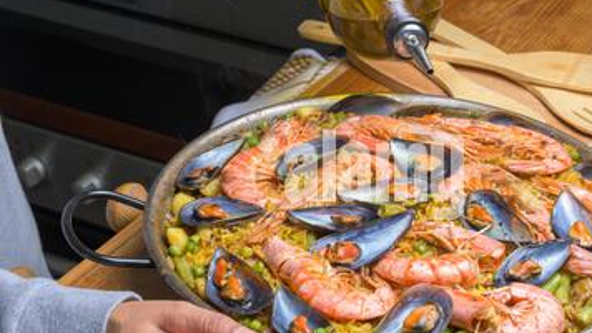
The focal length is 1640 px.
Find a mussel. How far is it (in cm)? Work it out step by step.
Position in the image: (365, 240)
Edge pixels: (311, 250), (413, 218)
Span in pixels = √((413 - 311)² + (250 - 218)²) = 107 px
Physical span ≈ 7.2 cm
Depth = focal length × physical span / span in pixels = 1640 × 7.2 / 107 = 110.4 cm
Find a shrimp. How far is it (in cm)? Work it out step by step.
Position in the image: (504, 144)
Edge pixels: (406, 119), (571, 165)
Span in pixels = √((571 - 406)² + (165 - 119)²) = 171 px
Physical span ≈ 13.0 cm
Depth = focal length × physical span / span in pixels = 1640 × 13.0 / 171 = 124.7 cm
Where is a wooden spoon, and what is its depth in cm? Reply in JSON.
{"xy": [519, 64], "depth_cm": 144.4}
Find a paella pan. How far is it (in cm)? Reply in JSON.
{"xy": [403, 235], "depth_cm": 112.8}
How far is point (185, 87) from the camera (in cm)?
157.2
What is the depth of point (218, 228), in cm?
114.5
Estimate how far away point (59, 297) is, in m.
1.062
